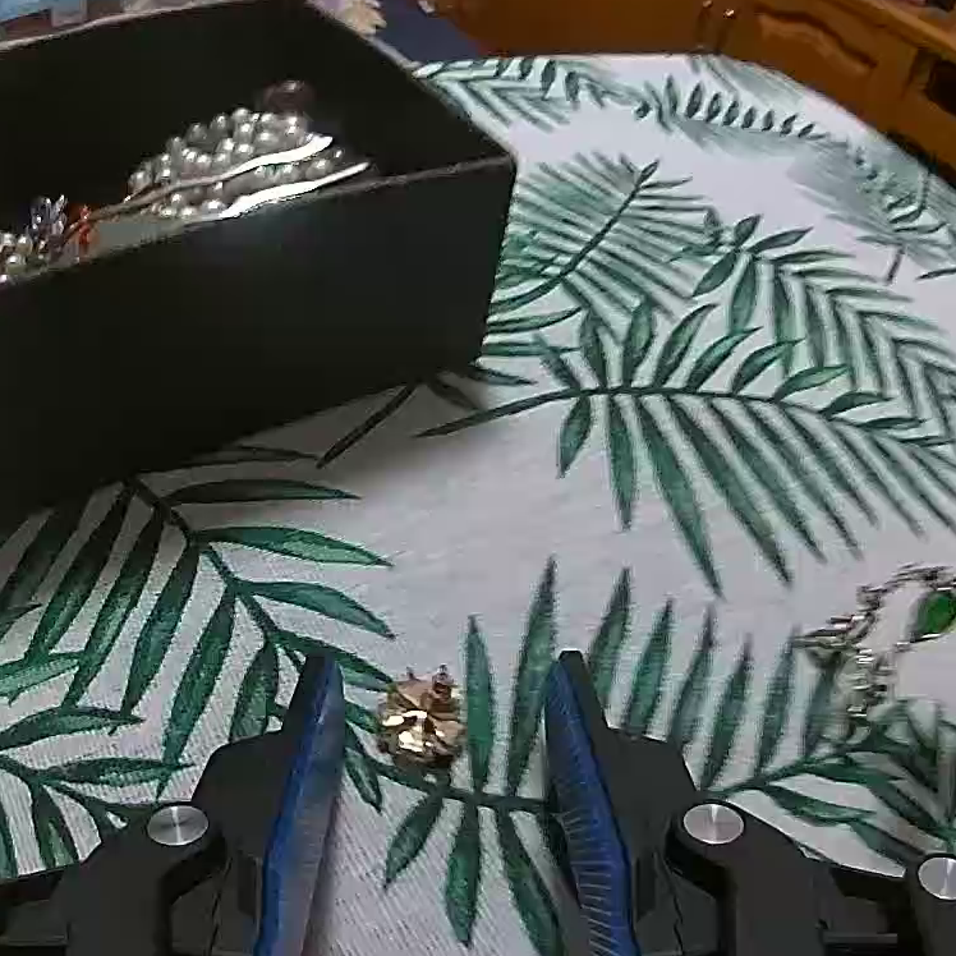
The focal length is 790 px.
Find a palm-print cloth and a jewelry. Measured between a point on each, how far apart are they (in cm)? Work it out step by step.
Palm-print cloth: pixel (784, 368), depth ≈ 20.4 cm
Jewelry: pixel (422, 726), depth ≈ 12.9 cm
Offset across the image ≈ 12.2 cm
Depth offset = 20.4 - 12.9 = 7.5 cm
Straight-line distance = √(offset across the image² + depth offset²) = √(12.2² + 7.5²) = 14.3 cm
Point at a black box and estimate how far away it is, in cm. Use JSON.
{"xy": [53, 386], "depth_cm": 12.7}
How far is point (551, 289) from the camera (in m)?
0.212
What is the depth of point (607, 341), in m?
0.201
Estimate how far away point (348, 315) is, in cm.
15.4
